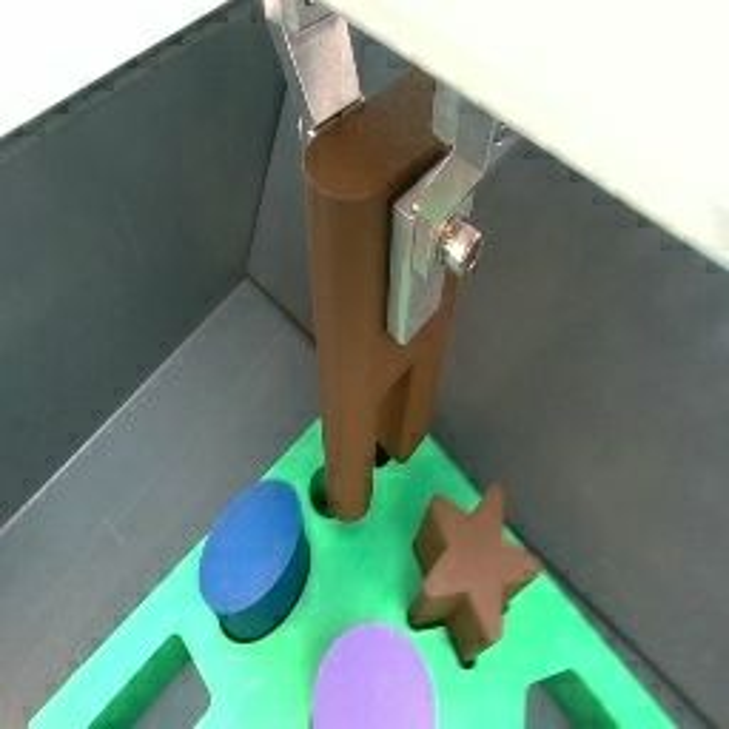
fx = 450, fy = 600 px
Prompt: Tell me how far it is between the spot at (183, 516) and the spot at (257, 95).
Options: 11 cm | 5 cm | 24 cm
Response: 24 cm

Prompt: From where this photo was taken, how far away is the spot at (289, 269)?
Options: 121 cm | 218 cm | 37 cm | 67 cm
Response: 37 cm

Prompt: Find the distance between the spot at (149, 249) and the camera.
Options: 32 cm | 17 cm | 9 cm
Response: 32 cm

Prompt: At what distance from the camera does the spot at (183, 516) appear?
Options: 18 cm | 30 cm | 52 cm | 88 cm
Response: 30 cm

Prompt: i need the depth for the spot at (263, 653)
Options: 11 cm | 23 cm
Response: 23 cm

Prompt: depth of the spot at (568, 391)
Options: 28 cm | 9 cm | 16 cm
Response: 28 cm

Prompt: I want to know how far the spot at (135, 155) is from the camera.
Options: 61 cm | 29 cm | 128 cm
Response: 29 cm

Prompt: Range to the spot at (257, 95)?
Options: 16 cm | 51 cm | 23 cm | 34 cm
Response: 34 cm

